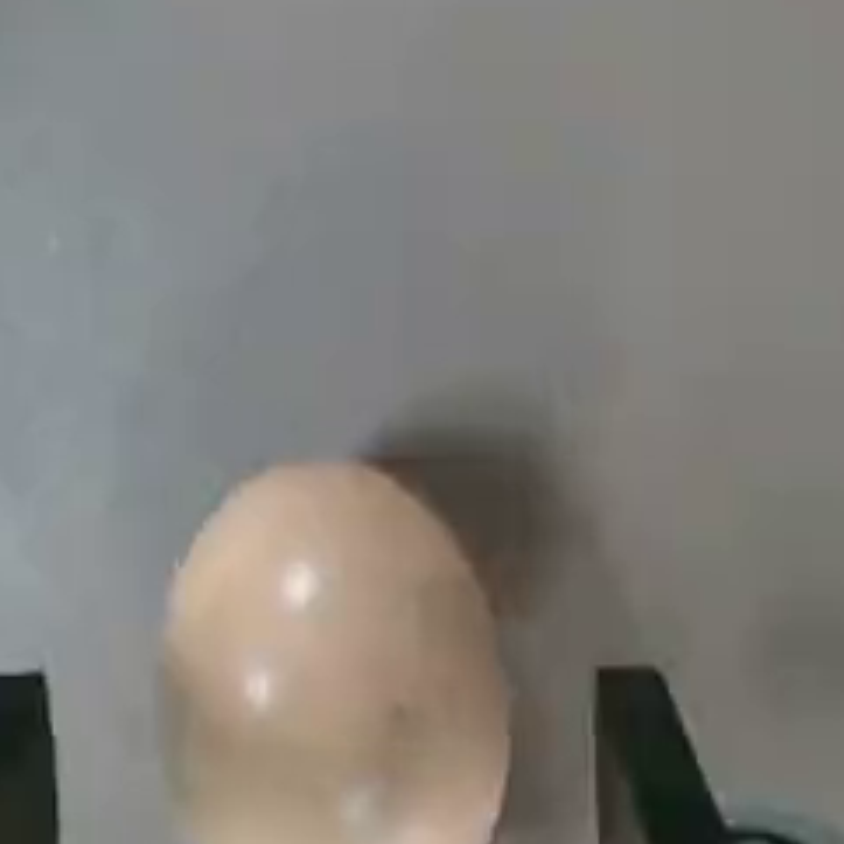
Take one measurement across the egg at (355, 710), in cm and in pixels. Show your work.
True span ≈ 4.0 cm
Opposite edges: (164, 718), (507, 705)
Apparent span = √((507 - 164)² + (718 - 705)²) = 343 px
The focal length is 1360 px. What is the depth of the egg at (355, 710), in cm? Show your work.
Depth = focal length · true span / apparent span = 1360 · 4.0 / 343 = 15.9 cm
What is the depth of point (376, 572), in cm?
15.2
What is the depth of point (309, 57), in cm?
19.3
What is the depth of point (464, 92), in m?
0.188
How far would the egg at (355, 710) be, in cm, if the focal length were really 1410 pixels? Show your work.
Depth = focal length · true span / apparent span = 1410 · 4.0 / 343 = 16.4 cm
